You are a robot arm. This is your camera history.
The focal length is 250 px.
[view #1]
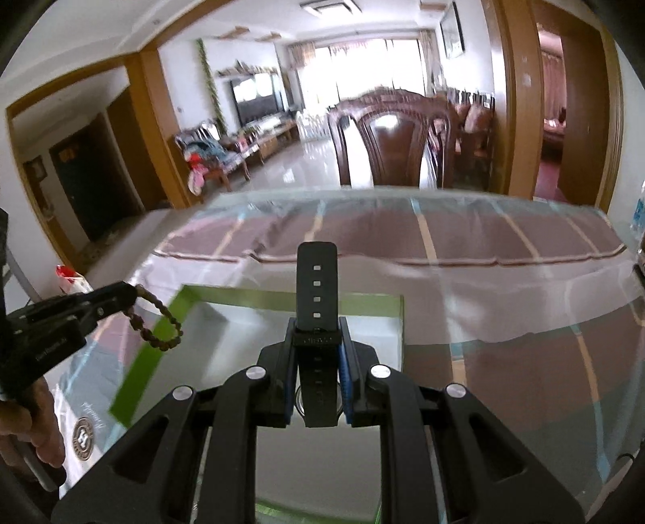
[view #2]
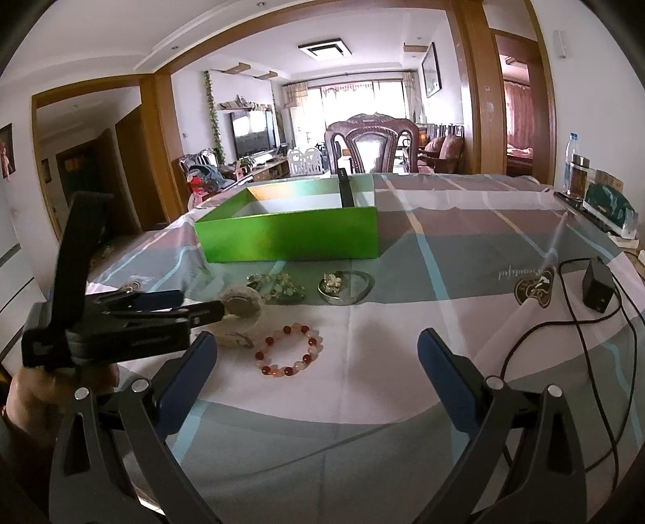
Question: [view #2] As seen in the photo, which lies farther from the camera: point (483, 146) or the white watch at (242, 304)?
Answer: Point (483, 146) is the farther one.

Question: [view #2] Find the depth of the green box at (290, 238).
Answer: It's about 0.334 m away.

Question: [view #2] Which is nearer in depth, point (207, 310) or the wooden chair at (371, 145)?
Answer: I'd say point (207, 310).

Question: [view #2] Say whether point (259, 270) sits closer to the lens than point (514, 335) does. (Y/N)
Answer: N

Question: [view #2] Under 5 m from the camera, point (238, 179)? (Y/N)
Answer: Y

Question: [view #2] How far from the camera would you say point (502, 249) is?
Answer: Point (502, 249) sits about 0.303 m away.

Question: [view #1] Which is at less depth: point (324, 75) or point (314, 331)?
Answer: That would be point (314, 331).

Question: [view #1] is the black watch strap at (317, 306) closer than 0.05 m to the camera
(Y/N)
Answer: N

